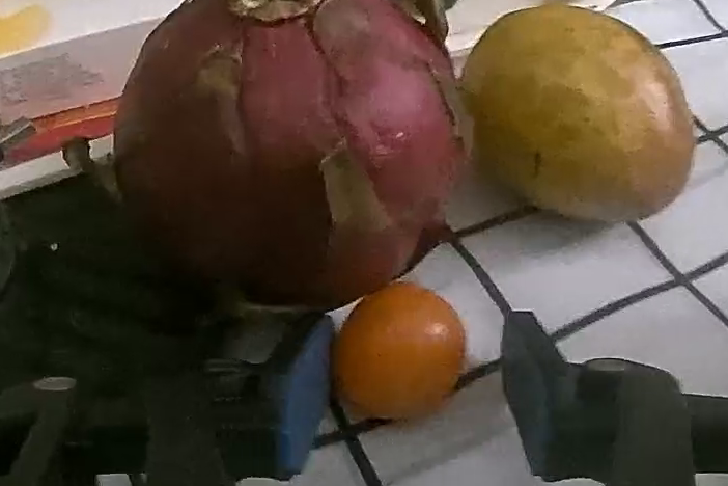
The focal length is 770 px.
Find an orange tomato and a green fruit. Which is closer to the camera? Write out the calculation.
Orange tomato: pixel (399, 349), depth ≈ 15.1 cm
Green fruit: pixel (578, 110), depth ≈ 17.5 cm
Compare the depths: 15.1 < 17.5
Answer: orange tomato
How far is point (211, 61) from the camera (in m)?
0.14
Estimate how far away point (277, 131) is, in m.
0.14
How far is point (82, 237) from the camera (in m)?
0.18
